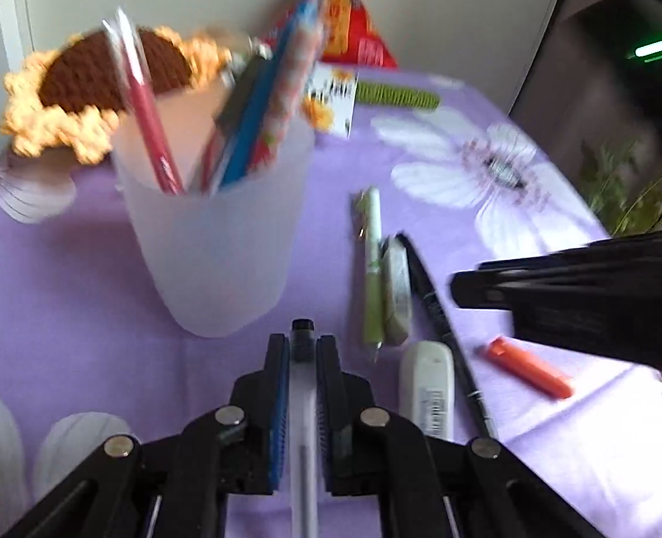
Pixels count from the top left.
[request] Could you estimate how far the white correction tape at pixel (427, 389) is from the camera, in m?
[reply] about 0.15 metres
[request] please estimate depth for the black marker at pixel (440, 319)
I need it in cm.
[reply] about 19 centimetres
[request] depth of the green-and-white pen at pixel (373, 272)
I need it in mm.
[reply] about 204 millimetres
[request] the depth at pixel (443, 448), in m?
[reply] about 0.07 metres
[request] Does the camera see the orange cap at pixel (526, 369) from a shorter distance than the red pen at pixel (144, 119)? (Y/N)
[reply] N
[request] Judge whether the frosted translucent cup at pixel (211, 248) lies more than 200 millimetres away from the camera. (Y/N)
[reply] N
